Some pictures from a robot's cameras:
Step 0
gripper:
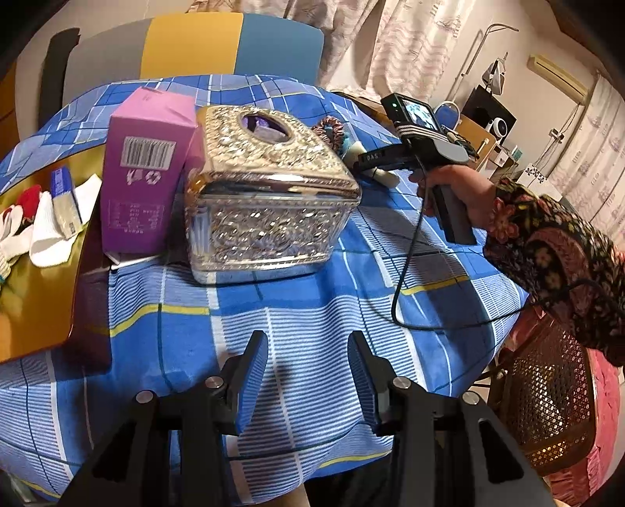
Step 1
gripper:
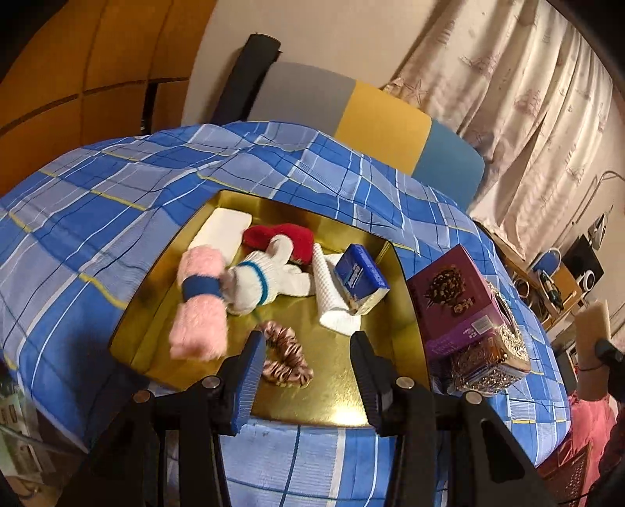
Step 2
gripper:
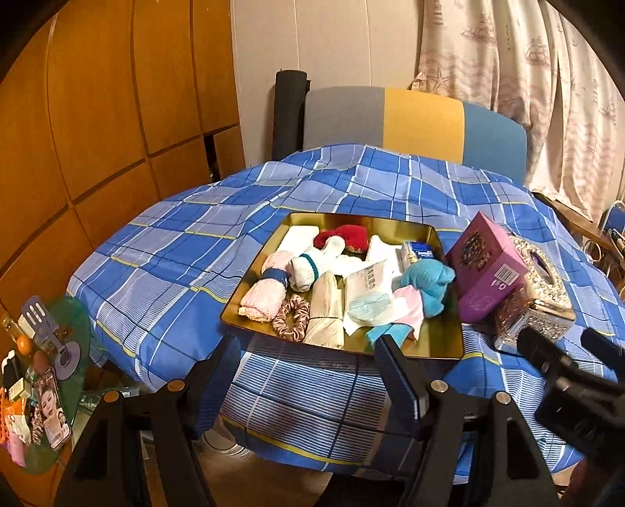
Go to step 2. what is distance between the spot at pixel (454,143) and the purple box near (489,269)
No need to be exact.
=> around 937mm
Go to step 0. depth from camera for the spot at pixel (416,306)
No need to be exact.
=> around 235mm
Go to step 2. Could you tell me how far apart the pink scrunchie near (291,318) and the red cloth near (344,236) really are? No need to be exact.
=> around 169mm
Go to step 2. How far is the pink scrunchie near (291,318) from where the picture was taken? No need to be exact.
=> around 312mm
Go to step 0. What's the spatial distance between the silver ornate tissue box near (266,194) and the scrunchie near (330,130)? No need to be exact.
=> around 273mm
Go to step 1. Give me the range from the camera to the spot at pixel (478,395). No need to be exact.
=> around 63mm
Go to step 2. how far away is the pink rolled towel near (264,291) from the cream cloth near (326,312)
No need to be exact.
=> around 86mm
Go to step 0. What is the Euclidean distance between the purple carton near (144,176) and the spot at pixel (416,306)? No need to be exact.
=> around 269mm
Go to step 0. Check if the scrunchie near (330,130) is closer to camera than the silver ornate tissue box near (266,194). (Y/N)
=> N
